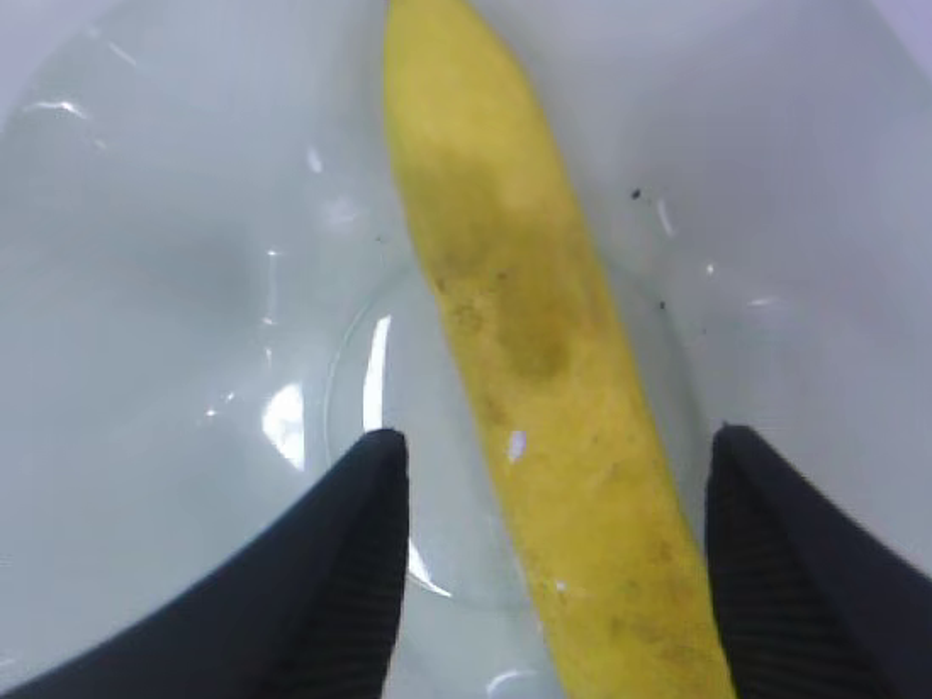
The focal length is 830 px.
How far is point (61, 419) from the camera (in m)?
0.16
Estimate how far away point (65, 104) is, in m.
0.15
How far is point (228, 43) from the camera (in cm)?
15.5
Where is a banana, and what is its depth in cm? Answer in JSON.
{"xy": [608, 553], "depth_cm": 16.1}
